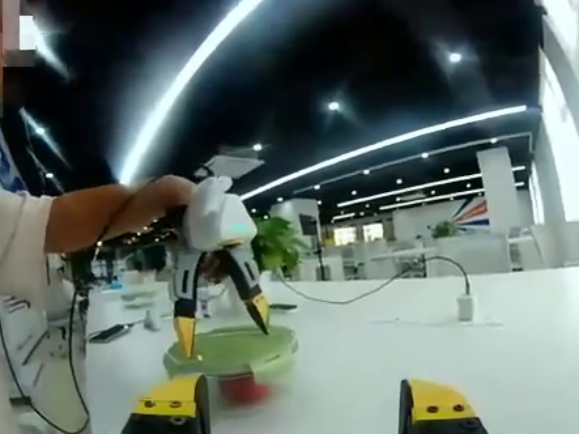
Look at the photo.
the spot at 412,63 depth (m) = 2.48
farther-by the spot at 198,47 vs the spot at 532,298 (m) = 1.50
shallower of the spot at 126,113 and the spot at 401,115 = spot at 126,113
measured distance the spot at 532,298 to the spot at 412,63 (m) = 2.88
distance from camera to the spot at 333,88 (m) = 3.02
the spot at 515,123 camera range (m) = 3.30
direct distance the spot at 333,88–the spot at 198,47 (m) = 1.68
